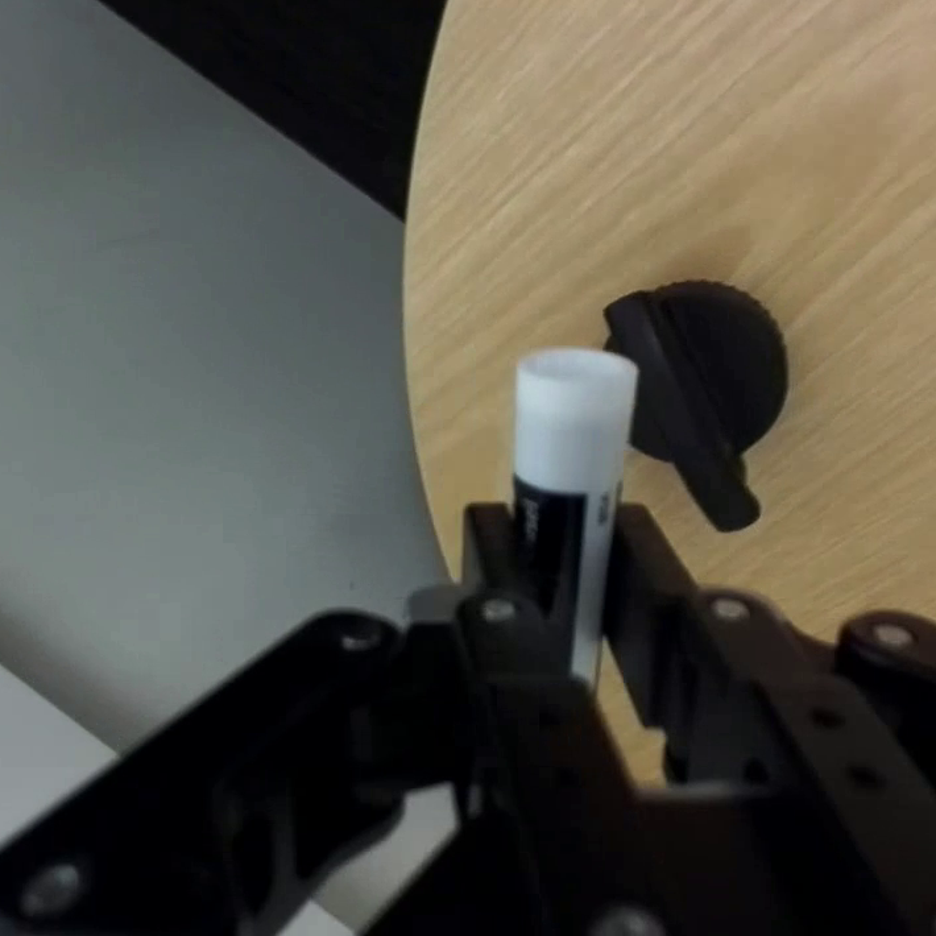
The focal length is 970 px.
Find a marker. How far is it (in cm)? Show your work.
Pixel: (572, 380)
Endpoints: (513, 506), (613, 519)
Size in pixels = √((613 − 513)² + (519 − 506)²) = 101 px
Real size ≈ 1.6 cm
Distance = focal length × real size / size in pixels = 970 × 1.6 / 101 = 15.4 cm
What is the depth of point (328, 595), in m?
0.550
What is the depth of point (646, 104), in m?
0.347
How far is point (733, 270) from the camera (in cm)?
36.0
